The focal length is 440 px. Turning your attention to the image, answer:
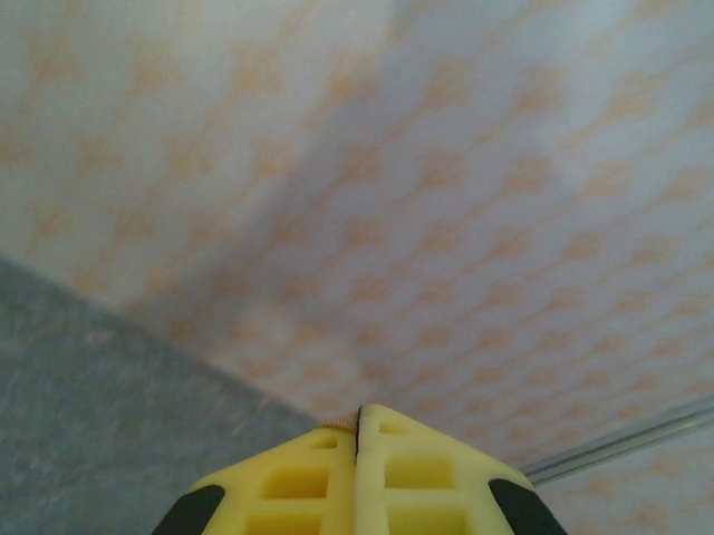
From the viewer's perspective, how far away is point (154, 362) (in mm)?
625

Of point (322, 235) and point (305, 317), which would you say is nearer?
point (322, 235)

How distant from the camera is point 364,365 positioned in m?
0.708

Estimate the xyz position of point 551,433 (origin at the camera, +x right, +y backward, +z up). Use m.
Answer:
(0.392, -0.853, -0.322)

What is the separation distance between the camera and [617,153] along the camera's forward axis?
47.2 centimetres

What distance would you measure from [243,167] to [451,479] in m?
0.463

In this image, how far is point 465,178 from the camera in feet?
1.618

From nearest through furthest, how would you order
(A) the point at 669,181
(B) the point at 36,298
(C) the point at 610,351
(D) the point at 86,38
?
1. (D) the point at 86,38
2. (A) the point at 669,181
3. (B) the point at 36,298
4. (C) the point at 610,351

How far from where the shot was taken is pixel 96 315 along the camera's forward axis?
1.970 ft

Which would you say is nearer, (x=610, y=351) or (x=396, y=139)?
(x=396, y=139)

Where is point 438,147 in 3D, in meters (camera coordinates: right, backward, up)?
(0.093, -0.468, 0.129)

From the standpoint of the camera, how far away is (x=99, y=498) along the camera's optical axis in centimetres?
48.4

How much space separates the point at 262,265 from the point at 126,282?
18.9 centimetres

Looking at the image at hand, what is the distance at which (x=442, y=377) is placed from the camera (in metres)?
0.734

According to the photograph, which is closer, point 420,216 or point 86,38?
point 86,38

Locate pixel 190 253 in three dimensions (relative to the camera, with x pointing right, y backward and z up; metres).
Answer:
(-0.206, -0.558, 0.019)

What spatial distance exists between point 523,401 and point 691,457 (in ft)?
1.005

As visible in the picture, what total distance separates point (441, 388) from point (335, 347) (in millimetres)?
211

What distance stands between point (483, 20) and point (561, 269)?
1.099ft

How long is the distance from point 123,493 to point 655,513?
0.855 meters

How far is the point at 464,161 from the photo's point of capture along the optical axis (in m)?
0.478

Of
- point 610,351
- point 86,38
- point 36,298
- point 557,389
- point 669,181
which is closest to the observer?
point 86,38

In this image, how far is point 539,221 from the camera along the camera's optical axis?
53.0 centimetres
